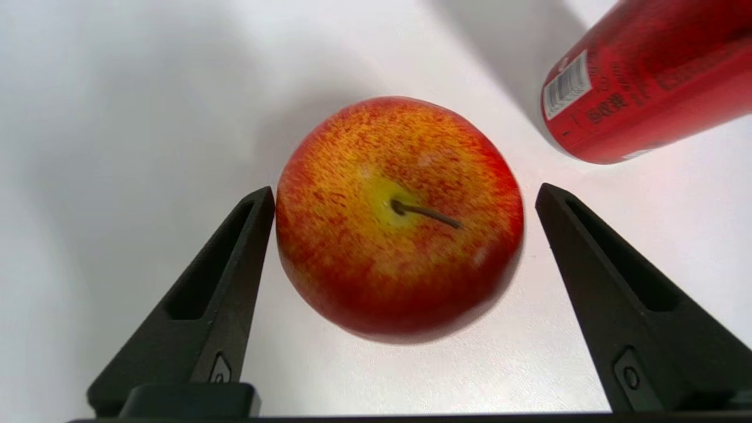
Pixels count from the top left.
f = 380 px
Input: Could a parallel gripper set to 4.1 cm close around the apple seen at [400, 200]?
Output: No.
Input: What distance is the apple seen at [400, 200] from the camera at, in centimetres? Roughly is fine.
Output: Around 11 cm.
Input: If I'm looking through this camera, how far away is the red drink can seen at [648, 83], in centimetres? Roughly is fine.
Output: Around 12 cm.
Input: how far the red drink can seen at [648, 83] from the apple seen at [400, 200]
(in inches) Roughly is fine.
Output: Around 4 in.
